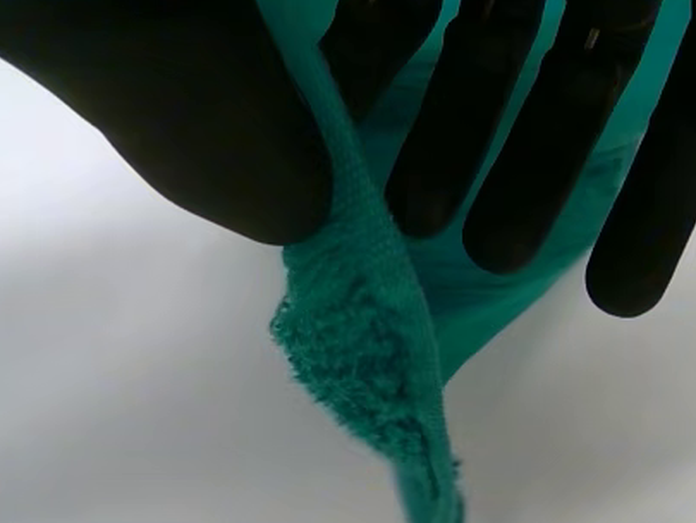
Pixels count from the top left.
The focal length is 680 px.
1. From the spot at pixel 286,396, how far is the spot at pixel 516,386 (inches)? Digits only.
2.9
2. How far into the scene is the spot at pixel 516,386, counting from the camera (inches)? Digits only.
8.6
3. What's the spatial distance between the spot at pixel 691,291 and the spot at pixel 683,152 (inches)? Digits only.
5.6
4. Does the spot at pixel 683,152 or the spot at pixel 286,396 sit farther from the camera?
spot at pixel 286,396
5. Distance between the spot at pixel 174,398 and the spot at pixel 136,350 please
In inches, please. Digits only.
0.7
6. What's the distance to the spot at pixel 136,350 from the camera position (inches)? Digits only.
8.0
